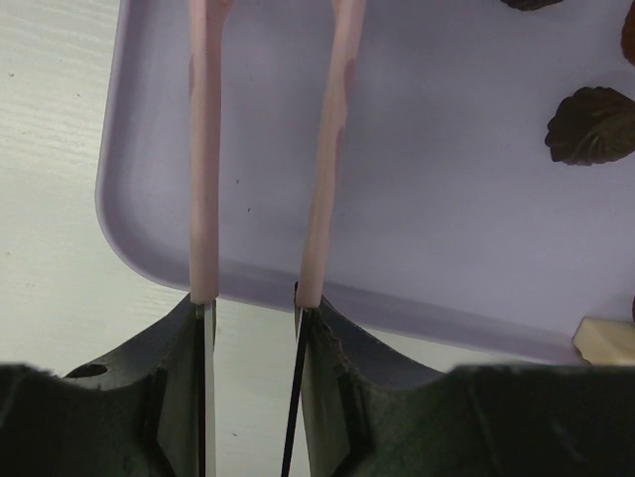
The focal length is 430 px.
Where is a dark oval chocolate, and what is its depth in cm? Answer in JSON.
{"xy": [596, 124], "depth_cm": 14.6}
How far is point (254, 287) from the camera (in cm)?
18.0
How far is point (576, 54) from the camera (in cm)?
14.9
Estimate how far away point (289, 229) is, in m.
0.17
